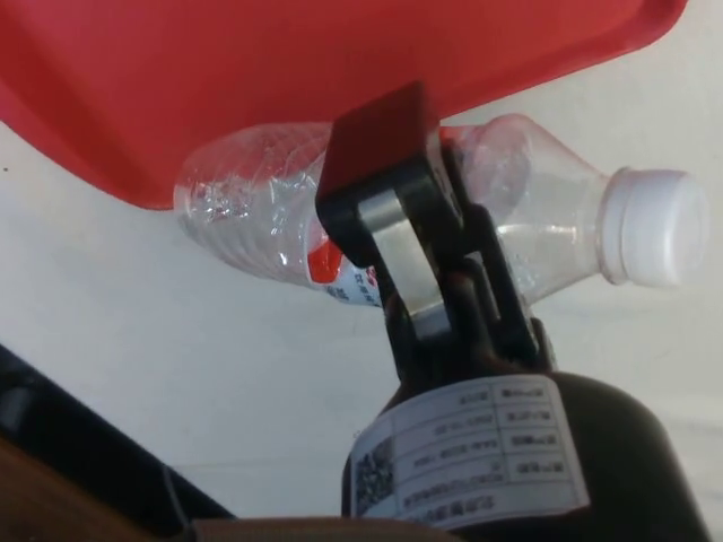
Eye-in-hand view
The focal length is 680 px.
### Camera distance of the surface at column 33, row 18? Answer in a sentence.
Along the camera's viewing axis, the surface at column 33, row 18 is 37.8 cm out.

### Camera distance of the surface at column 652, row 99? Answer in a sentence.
From the lens, the surface at column 652, row 99 is about 40.8 cm away.

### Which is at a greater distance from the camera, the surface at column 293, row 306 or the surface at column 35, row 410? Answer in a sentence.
Comparing how far the surface at column 293, row 306 and the surface at column 35, row 410 are from the camera, the farther is the surface at column 35, row 410.

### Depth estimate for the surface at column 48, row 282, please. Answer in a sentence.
In this image, the depth of the surface at column 48, row 282 is roughly 54.4 cm.

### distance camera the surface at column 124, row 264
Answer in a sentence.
The picture puts the surface at column 124, row 264 at a depth of 52.6 cm.

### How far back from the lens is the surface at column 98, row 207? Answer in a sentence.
The surface at column 98, row 207 lies at roughly 48.4 cm from the camera.

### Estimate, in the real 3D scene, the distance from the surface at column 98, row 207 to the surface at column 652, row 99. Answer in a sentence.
The straight-line distance between the surface at column 98, row 207 and the surface at column 652, row 99 is 36.7 cm.

